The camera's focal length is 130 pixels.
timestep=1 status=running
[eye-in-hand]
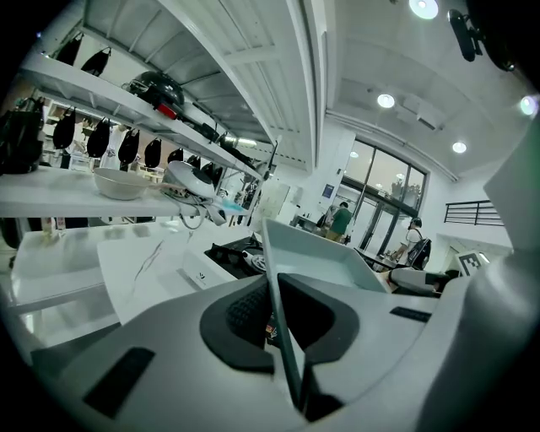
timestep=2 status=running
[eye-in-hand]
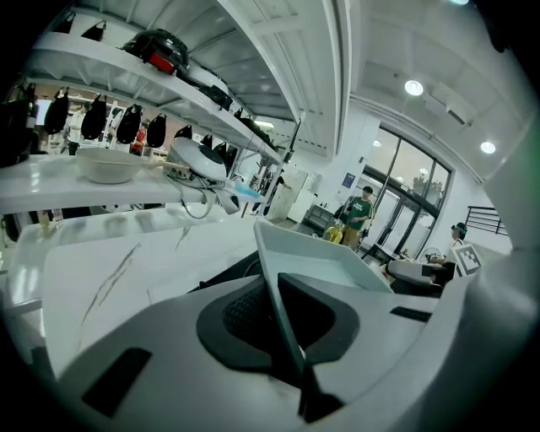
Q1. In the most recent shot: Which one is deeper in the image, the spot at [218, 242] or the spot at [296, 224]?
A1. The spot at [296, 224]

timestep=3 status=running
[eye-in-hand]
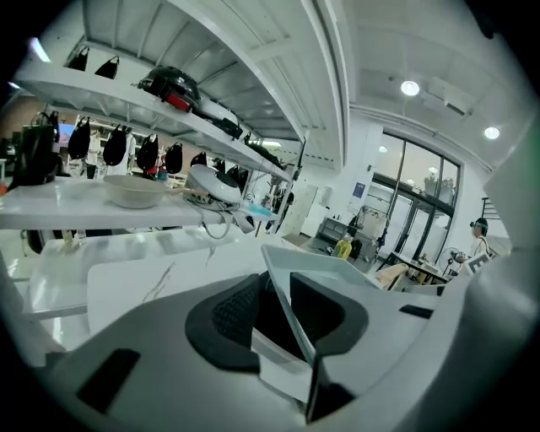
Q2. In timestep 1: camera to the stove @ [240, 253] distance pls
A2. 10.6 inches

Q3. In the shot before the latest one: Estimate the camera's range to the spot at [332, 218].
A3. 140.6 inches

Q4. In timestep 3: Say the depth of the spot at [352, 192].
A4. 137.5 inches

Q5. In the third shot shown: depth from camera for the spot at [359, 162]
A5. 132.1 inches

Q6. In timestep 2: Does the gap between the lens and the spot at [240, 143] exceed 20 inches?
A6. Yes

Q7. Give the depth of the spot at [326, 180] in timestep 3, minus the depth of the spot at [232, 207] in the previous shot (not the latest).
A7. 121.4 inches

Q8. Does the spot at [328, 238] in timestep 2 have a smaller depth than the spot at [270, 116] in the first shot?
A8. Yes

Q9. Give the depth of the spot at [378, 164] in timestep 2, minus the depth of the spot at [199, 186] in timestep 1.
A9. 98.6 inches

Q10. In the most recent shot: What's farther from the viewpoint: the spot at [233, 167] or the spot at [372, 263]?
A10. The spot at [372, 263]

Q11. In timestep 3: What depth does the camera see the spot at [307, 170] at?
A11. 159.7 inches

